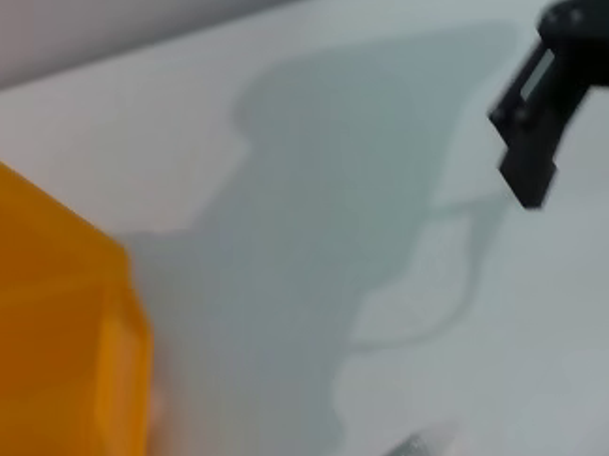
- What's the range from the camera to the spot at pixel (593,426)?
a. 327.1 centimeters
b. 165.4 centimeters
c. 42.3 centimeters
d. 83.6 centimeters
- c
- Quick one: depth of the spot at pixel (239,212)?
a. 55.4 centimeters
b. 27.5 centimeters
c. 6.8 centimeters
d. 13.7 centimeters
- a
- depth from camera for the spot at pixel (393,353)
a. 30.6 centimeters
b. 13.0 centimeters
c. 46.9 centimeters
d. 19.9 centimeters
- c
